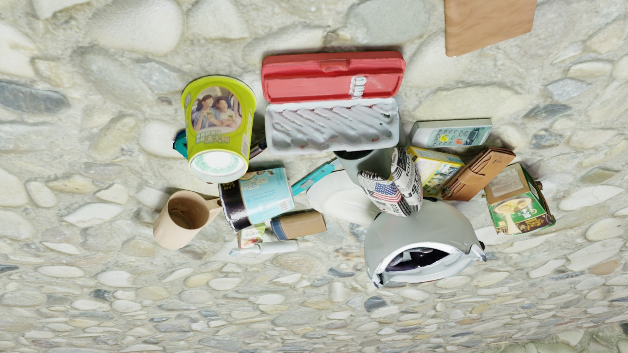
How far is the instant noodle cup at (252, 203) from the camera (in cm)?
82.0
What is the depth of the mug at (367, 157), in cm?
75.0
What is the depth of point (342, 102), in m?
0.617
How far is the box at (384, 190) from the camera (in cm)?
74.1
